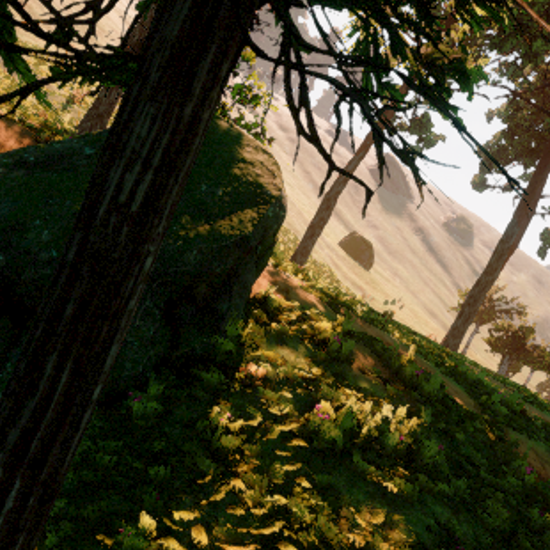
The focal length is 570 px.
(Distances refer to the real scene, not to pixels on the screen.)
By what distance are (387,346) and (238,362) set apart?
4.27 metres

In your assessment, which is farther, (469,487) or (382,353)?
(382,353)

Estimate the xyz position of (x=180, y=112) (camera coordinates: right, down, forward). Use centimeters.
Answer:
(-43, -71, 253)

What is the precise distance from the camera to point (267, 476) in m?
5.98

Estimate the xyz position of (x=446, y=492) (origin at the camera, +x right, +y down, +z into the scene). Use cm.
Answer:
(192, 248, 651)

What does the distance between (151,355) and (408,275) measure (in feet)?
252

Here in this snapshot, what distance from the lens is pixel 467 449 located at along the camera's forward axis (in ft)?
27.3

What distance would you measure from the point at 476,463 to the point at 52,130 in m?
8.98

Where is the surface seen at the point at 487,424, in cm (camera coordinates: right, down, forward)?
(349, 252, 965)

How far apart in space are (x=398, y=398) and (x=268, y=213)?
329 cm

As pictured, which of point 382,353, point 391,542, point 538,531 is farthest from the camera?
point 382,353

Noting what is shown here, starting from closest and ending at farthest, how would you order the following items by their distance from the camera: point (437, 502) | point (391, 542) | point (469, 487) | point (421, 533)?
1. point (391, 542)
2. point (421, 533)
3. point (437, 502)
4. point (469, 487)

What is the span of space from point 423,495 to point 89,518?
368cm

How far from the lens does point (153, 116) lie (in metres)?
2.50

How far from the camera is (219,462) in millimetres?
6008

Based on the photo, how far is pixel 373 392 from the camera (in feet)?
26.3

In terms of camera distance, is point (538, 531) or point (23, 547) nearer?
point (23, 547)

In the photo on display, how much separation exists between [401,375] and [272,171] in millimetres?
3743

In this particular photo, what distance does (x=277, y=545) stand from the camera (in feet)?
17.1

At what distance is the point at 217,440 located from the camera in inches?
239

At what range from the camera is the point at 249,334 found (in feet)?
25.6

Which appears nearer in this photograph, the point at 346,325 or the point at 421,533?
the point at 421,533

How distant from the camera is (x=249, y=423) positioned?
21.1 ft
